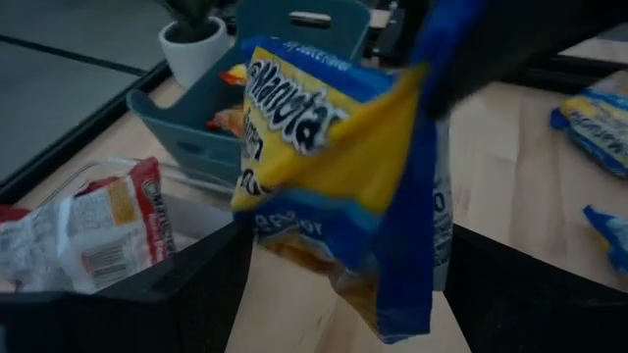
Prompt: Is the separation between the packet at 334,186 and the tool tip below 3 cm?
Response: No

